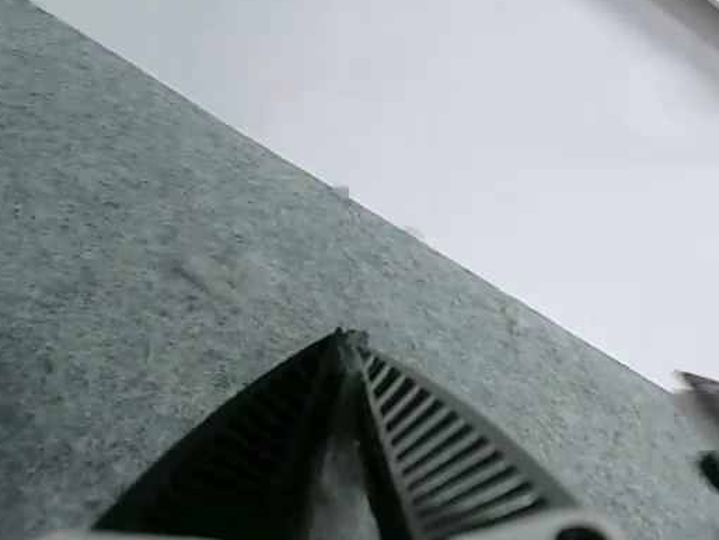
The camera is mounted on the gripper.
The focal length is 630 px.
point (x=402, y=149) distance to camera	442 millimetres.
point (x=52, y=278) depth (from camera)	269 millimetres.
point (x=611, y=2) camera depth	379 millimetres.
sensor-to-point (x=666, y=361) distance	491 millimetres.
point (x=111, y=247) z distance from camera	299 millimetres.
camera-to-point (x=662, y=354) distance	489 millimetres.
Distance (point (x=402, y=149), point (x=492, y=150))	62 millimetres.
